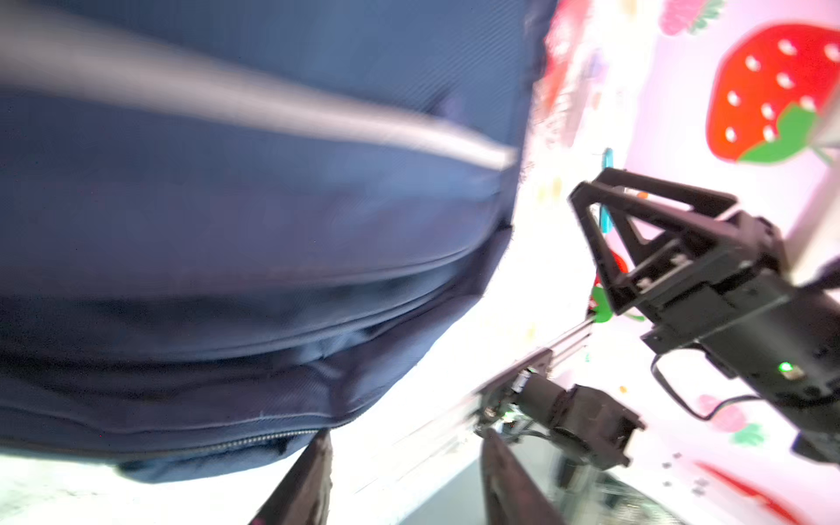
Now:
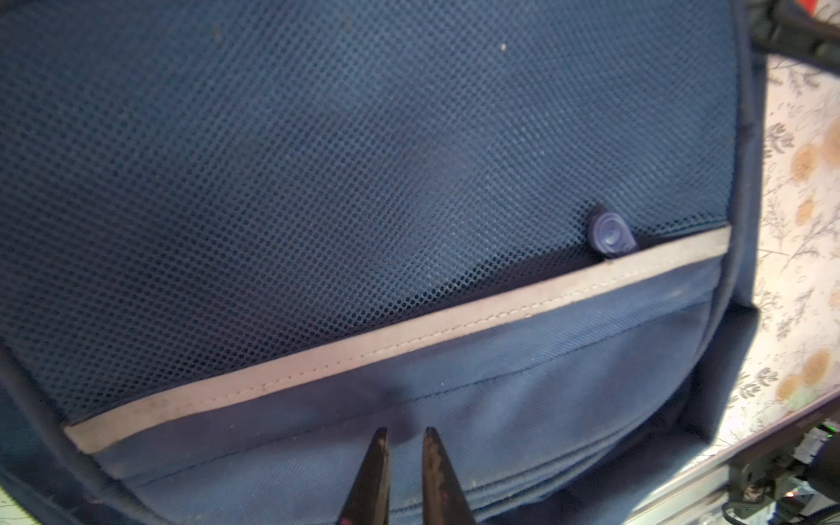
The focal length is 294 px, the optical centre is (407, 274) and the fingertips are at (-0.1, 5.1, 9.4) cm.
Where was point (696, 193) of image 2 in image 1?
[490, 119]
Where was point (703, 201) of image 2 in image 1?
[493, 127]
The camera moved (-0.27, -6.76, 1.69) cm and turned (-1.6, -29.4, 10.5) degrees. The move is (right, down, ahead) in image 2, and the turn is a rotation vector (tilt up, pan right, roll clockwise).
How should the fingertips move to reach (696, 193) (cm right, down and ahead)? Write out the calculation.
Match in image 1: (490, 119)
Lens distortion: small
With the camera's turn undone = (490, 119) rotated by (1.6, 29.4, -10.5) degrees = (657, 21)
Parallax in y = 21 - 193 = -172 px
Pixels from centre = 21 - 274 = -253 px
Depth = (focal length × move down - pixels from centre × move ahead) / parallax = (294 × (-6.76) - (-253) × 1.69) / (-172) = (-1987.44 - (-427.57)) / (-172) = -1559.87 / (-172) = 9.1 cm
Right of the camera = (x - centre x) × depth / focal length = (696 - 407) × 9.1 / 294 = 8.9 cm
Down from the camera = (y - centre y) × depth / focal length = (193 - 274) × 9.1 / 294 = -2.5 cm
From the fingertips = (right, down, depth) - fingertips = (8.9, -2.5, 9.1) - (-0.1, 5.1, 9.4) = (9.0, -7.6, -0.3) cm
If I closed now, would that point be between the fingertips? no
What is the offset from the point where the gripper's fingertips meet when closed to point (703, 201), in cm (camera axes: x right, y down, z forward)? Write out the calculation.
Match in image 1: (493, 127)
Lens distortion: small
With the camera's turn undone = (493, 127) rotated by (1.6, 29.4, -10.5) degrees = (664, 30)
Parallax in y = 30 - 201 = -171 px
Pixels from centre = 30 - 274 = -244 px
Depth = (focal length × move down - pixels from centre × move ahead) / parallax = (294 × (-6.76) - (-244) × 1.69) / (-171) = (-1987.44 - (-412.36)) / (-171) = -1575.08 / (-171) = 9.2 cm
Right of the camera = (x - centre x) × depth / focal length = (703 - 407) × 9.2 / 294 = 9.3 cm
Down from the camera = (y - centre y) × depth / focal length = (201 - 274) × 9.2 / 294 = -2.3 cm
From the fingertips = (right, down, depth) - fingertips = (9.3, -2.3, 9.2) - (-0.1, 5.1, 9.4) = (9.4, -7.4, -0.2) cm
If I closed now, would that point be between the fingertips? no
